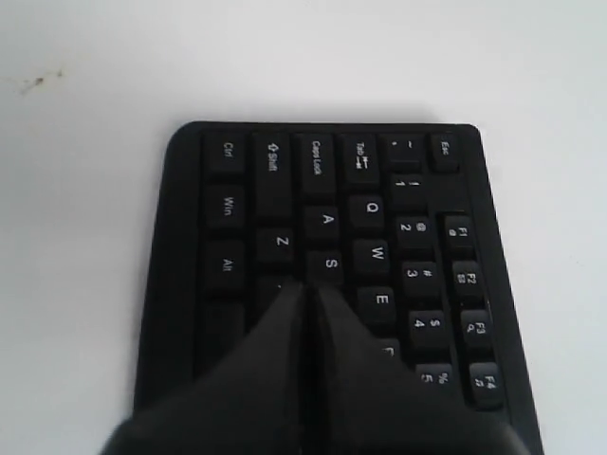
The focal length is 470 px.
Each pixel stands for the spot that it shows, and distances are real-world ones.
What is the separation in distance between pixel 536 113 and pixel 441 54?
0.058 m

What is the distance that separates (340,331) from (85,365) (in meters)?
0.132

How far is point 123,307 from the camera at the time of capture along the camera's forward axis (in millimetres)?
187

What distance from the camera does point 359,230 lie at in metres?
0.189

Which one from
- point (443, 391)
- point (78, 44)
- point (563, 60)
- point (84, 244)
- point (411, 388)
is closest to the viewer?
point (411, 388)

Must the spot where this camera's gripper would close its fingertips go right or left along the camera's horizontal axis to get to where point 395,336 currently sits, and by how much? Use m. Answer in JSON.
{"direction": "right", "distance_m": 0.034}

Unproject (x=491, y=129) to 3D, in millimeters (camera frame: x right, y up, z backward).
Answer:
(96, 40, -239)

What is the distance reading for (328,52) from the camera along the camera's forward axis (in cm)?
24.2

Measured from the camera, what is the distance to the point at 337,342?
8.4cm

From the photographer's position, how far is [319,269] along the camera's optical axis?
0.180m

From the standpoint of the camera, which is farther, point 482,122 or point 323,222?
point 482,122

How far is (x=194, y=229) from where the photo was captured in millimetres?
185

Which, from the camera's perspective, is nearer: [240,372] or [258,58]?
[240,372]

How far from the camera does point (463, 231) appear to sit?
19.2 centimetres

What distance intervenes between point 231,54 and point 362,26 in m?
0.072

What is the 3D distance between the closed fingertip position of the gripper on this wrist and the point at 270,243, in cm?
6.7

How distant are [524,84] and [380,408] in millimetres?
237

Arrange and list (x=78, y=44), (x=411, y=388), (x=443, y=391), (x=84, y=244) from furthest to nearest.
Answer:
(x=78, y=44)
(x=84, y=244)
(x=443, y=391)
(x=411, y=388)

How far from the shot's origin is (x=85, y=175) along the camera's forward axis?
20.3 centimetres

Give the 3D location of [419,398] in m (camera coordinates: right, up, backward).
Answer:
(0.016, -0.026, -0.063)

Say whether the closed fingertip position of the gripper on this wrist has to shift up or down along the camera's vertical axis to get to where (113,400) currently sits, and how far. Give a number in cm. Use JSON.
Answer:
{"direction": "down", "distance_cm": 3.8}

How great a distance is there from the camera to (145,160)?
0.209 meters

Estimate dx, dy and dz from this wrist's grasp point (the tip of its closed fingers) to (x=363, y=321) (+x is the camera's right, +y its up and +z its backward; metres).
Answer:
(0.021, -0.009, -0.055)

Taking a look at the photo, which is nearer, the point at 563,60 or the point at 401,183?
the point at 401,183

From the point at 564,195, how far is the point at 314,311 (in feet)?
0.607

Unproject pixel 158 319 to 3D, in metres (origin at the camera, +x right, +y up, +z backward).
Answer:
(-0.053, -0.041, -0.174)

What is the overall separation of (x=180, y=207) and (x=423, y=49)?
0.505ft
